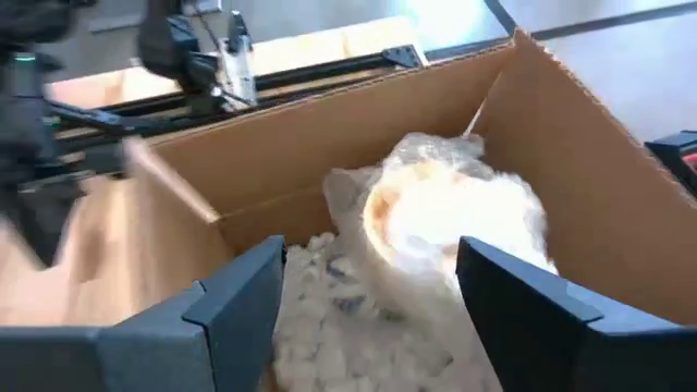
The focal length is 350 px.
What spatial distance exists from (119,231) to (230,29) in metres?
0.328

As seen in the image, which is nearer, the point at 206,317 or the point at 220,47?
the point at 206,317

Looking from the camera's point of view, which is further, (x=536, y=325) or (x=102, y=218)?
(x=102, y=218)

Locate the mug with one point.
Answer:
(437,218)

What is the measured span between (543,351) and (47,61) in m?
0.445

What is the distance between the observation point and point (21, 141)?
30.5 cm

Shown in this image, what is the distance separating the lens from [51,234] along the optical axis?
0.329 metres

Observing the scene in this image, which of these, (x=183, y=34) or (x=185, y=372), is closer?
(x=185, y=372)

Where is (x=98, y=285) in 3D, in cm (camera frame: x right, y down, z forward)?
(-31.4, 11.1, 43.9)

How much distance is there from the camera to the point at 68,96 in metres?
0.598

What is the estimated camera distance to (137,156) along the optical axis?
217 mm

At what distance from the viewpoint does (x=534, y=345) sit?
7.0cm

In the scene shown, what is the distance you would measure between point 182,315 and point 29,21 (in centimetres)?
39.2

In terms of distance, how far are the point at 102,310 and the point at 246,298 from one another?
1.516ft

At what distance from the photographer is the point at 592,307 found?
0.210 feet

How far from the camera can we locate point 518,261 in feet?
0.282

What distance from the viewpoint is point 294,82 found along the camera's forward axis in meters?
0.561

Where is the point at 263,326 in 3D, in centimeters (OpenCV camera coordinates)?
(-2.1, 3.1, 8.5)
